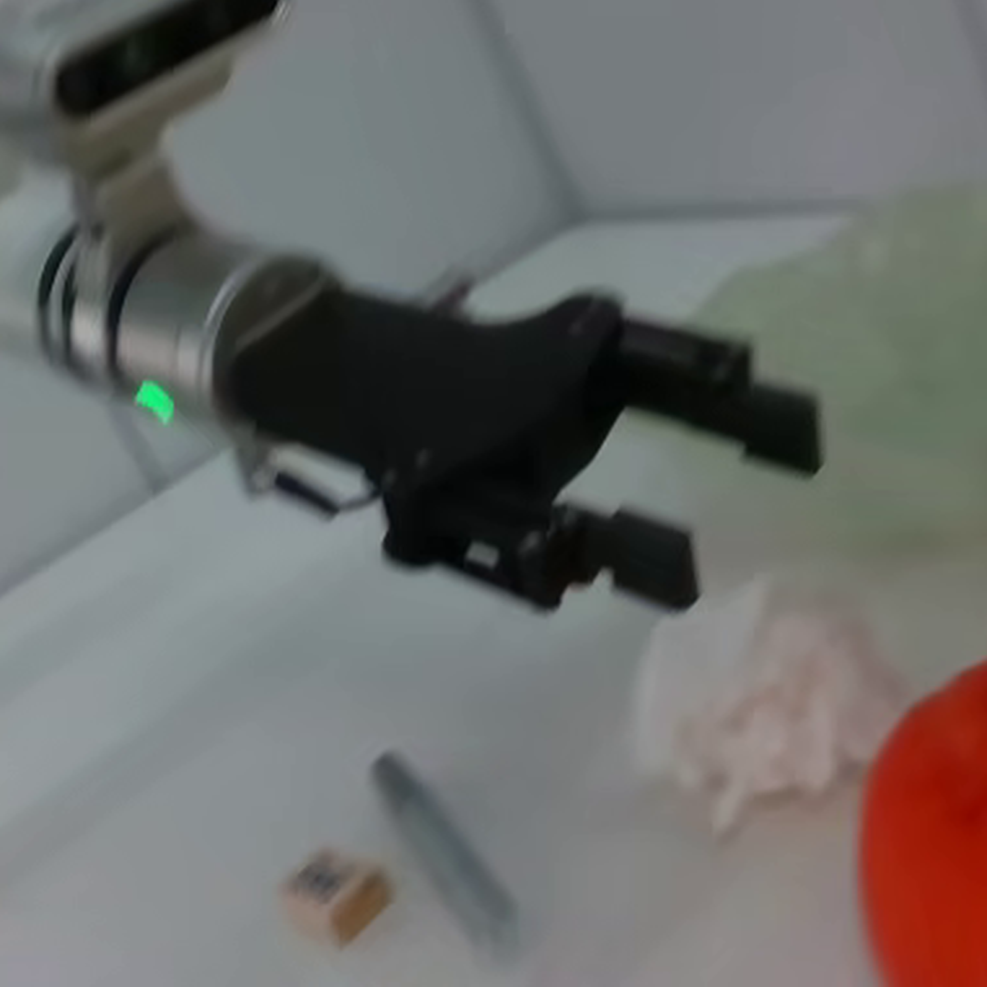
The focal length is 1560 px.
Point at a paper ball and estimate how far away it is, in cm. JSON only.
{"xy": [768, 703], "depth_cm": 41.8}
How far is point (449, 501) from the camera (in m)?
0.385
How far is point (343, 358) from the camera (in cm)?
39.9
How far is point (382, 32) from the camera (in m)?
1.015
